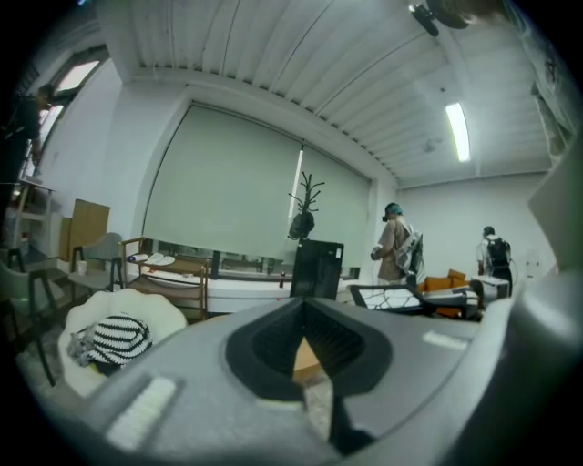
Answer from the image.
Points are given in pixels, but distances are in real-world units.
The distance separating pixel (348, 265) and pixel (263, 227) is roughly 1.7 m.
Pixel (367, 207) has a depth from the camera of 2.6 m.
The z-distance from the camera to pixel (224, 220) is 1.5 m.
Judging by eye, pixel (385, 137) is 1.7 m from the camera.
